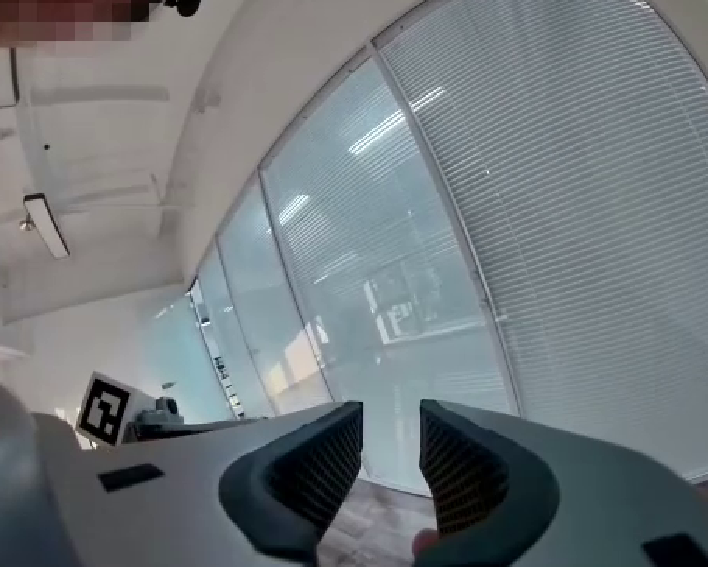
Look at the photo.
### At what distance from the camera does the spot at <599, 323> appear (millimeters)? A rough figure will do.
504 millimetres

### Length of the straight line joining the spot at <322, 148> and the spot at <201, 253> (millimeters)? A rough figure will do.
2243 millimetres

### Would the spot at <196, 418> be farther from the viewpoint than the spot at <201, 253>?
yes

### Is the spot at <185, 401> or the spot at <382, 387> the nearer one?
the spot at <382, 387>

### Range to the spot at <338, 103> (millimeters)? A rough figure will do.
1058 millimetres

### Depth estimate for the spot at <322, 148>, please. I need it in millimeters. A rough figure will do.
1173 millimetres

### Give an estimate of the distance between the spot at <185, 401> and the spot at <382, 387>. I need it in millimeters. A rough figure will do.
3565 millimetres

